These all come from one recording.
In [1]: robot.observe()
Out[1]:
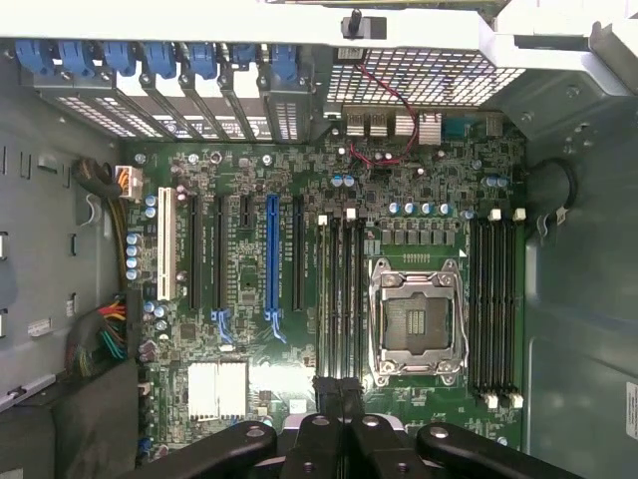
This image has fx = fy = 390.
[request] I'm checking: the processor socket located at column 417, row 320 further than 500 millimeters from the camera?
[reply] No
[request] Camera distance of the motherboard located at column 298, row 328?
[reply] 321 millimeters
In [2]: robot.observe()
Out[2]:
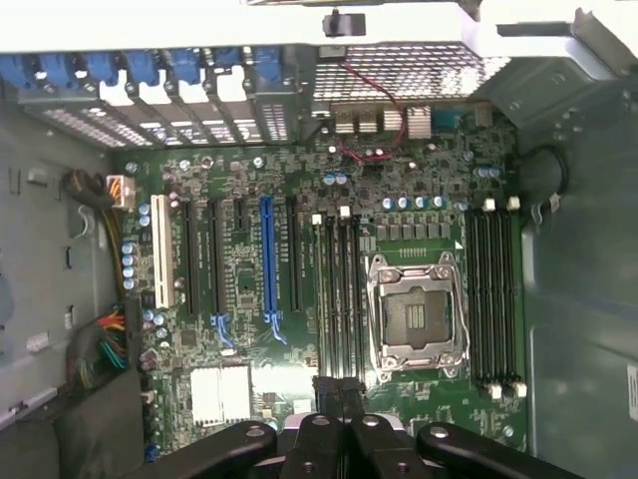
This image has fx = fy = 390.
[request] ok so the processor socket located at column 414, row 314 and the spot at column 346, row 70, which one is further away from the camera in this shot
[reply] The processor socket located at column 414, row 314
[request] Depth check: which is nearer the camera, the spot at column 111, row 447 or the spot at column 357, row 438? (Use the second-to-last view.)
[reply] The spot at column 357, row 438
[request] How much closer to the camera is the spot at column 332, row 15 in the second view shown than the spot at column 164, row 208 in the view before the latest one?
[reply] 137 millimeters
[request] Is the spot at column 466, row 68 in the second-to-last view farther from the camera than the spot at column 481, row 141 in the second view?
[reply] No
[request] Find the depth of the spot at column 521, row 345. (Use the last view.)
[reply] 329 millimeters
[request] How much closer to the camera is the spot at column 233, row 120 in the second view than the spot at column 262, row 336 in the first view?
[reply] 65 millimeters
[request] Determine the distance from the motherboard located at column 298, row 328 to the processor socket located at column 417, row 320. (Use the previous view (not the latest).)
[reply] 98 millimeters
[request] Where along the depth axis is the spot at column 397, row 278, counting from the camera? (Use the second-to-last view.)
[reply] 321 millimeters
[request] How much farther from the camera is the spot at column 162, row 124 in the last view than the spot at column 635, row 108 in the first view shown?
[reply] 52 millimeters
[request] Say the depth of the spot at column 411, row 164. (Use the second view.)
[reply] 312 millimeters
